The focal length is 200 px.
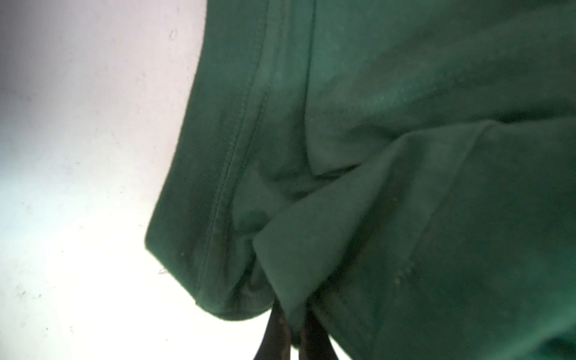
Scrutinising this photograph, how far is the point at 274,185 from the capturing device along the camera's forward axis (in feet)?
0.293

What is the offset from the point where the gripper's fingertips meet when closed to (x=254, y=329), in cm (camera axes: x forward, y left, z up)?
(1.7, 1.9, -2.8)

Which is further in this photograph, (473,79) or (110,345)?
(110,345)

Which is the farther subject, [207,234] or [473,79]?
[207,234]

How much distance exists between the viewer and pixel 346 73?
0.079m

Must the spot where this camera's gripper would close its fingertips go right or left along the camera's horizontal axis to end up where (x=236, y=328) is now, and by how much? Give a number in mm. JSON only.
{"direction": "left", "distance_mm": 28}

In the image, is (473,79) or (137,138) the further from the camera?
(137,138)

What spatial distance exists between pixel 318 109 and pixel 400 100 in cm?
3.0

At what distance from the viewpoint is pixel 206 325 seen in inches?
4.36

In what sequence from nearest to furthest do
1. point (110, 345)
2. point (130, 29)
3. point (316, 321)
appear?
point (316, 321)
point (130, 29)
point (110, 345)

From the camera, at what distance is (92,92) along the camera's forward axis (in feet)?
0.307

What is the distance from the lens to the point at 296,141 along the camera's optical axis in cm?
8.6

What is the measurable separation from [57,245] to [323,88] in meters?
0.152

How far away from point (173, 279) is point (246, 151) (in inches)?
3.04

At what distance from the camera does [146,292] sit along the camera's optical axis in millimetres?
108

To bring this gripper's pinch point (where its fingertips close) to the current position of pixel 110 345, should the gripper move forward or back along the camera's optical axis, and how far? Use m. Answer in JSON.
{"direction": "forward", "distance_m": 0.019}

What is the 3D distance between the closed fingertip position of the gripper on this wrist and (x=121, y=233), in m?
0.090

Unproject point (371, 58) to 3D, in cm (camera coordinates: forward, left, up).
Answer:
(7.8, -3.2, 4.3)

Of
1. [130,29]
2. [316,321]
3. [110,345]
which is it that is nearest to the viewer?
[316,321]

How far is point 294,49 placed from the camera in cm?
8.1

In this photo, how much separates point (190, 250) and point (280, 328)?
0.053 meters

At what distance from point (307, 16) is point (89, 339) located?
0.622 feet

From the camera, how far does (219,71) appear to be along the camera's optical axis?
8.6 centimetres

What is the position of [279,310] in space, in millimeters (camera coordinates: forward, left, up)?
(72, 4, -45)

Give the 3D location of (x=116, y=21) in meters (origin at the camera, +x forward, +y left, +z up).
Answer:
(0.089, 0.077, 0.064)

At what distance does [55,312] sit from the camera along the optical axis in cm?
11.0

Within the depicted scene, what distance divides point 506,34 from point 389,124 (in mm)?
46
